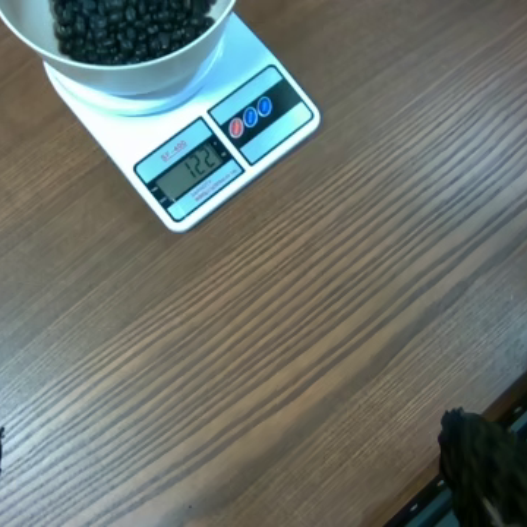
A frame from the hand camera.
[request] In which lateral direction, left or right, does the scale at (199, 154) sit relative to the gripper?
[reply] Left
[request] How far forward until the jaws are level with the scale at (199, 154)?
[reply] 295 mm
